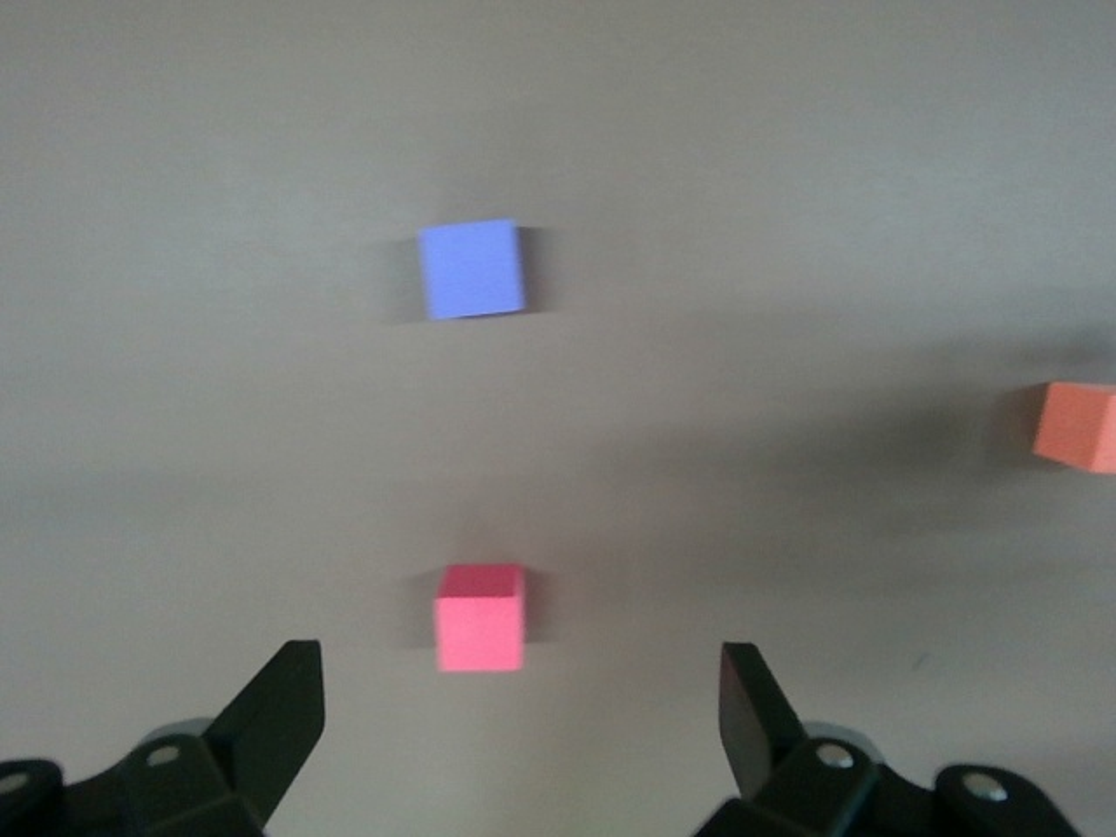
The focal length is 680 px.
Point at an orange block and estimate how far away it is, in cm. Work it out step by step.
Location: (1075, 436)
Edges: (1073, 466), (1080, 385)
Size in pixels = sqrt((1080 - 1073)**2 + (466 - 385)**2) = 81 px
Actual size ~ 6.3 cm
Distance = focal length * actual size / size in pixels = 680 * 6.3 / 81 = 52.9 cm
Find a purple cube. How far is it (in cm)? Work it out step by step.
Location: (471, 260)
Edges: (424, 274), (519, 264)
Size in pixels = sqrt((519 - 424)**2 + (274 - 264)**2) = 96 px
Actual size ~ 6.4 cm
Distance = focal length * actual size / size in pixels = 680 * 6.4 / 96 = 45.3 cm
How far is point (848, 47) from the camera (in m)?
0.48
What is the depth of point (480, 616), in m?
0.51
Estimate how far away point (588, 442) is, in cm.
54.1
